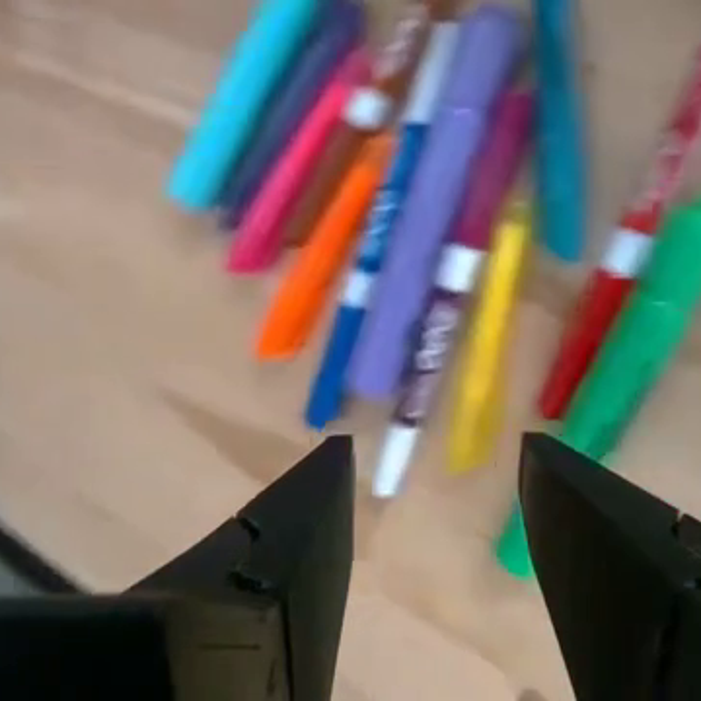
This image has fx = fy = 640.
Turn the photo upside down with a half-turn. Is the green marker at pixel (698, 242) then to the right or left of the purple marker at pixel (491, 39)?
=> left
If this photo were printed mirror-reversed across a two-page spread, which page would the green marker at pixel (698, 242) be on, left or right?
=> left
